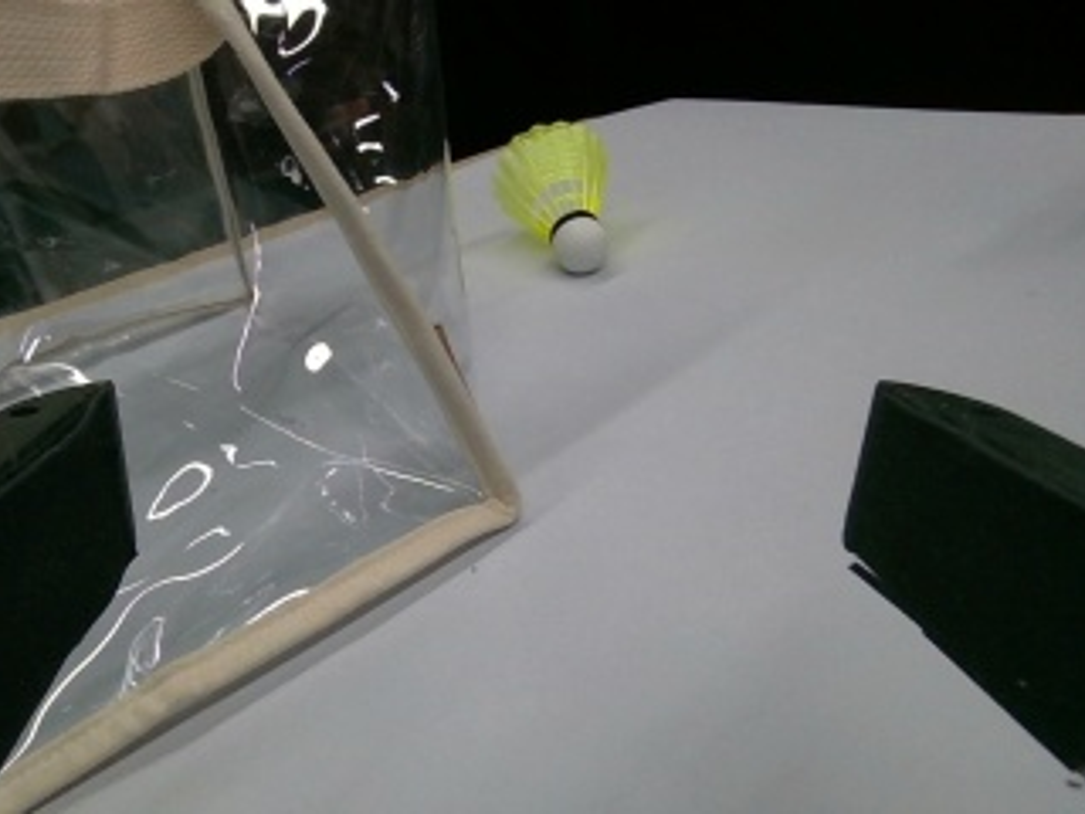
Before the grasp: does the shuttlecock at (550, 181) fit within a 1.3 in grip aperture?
no

